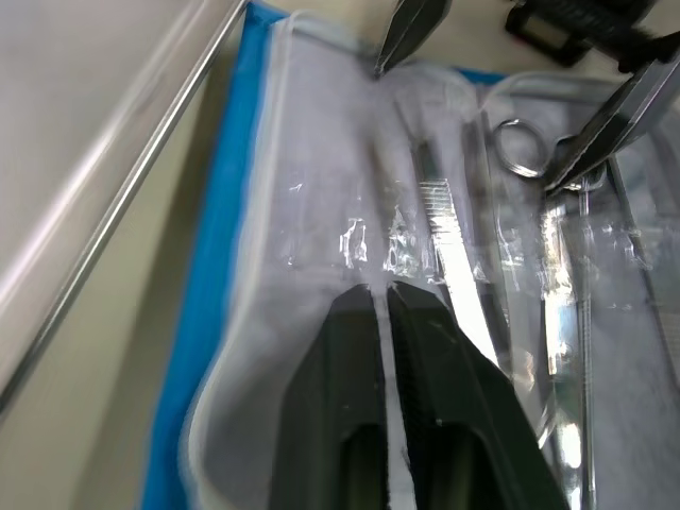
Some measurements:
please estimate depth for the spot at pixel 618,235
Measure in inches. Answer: 5.8in, roughly.
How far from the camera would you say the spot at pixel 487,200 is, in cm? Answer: The depth is 14.3cm.
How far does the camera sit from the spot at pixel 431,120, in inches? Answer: I'd say 6.0in.
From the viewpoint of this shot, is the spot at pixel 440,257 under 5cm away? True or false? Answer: False.
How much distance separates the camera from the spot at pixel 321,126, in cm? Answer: Around 14.0cm.
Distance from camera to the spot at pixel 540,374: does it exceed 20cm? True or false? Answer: False.
